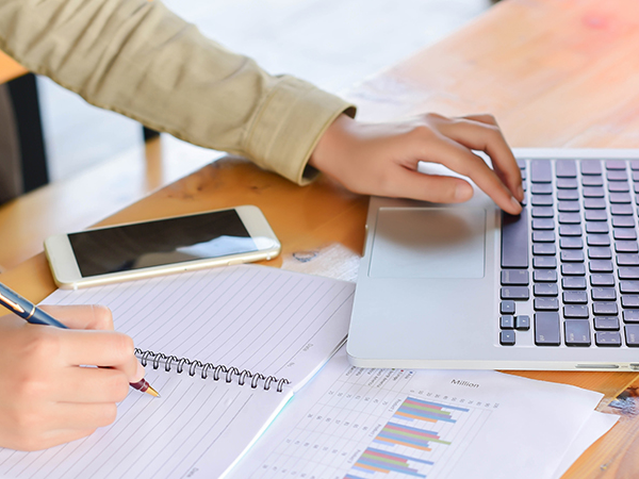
**Question:** Tell me how wide the keyboard key near (513, 242) is.
**Answer:** around 0.016 m

**Question:** how long the white smartphone near (160, 246) in real life
**Answer:** around 0.149 m

**Question:** What's the distance from my viewpoint to the keyboard key near (513, 242)?
**Answer:** around 0.760 m

